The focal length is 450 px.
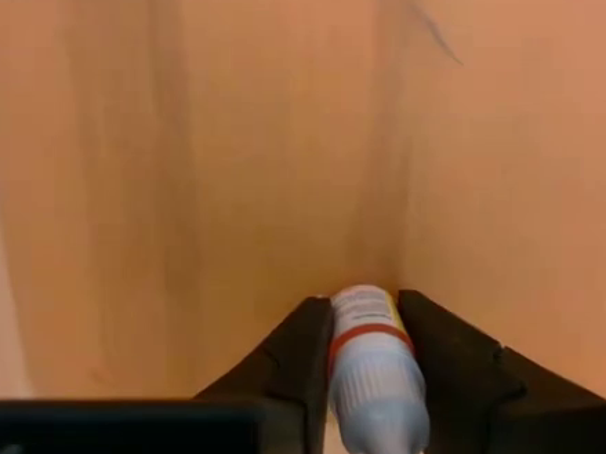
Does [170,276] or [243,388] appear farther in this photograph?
[170,276]

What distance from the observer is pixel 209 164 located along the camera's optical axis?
0.090 m

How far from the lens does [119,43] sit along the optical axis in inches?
3.24

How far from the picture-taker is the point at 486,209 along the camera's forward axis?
9.9 cm

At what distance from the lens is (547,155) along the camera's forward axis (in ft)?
0.315

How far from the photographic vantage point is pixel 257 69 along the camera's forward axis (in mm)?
86

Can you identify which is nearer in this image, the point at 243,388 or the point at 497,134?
the point at 243,388

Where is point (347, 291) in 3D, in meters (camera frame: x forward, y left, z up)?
(0.098, -0.010, -0.014)

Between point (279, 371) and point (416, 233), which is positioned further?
point (416, 233)

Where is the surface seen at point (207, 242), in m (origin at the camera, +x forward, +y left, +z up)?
(0.095, 0.020, -0.003)

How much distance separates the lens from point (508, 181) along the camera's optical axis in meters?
0.097

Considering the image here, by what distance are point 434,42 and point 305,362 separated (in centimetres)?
6.5

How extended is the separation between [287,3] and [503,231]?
67mm

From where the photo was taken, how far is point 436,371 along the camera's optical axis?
0.077 meters

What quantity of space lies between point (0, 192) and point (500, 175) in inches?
4.04

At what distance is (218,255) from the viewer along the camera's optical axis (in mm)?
96

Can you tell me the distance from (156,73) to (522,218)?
0.083 m
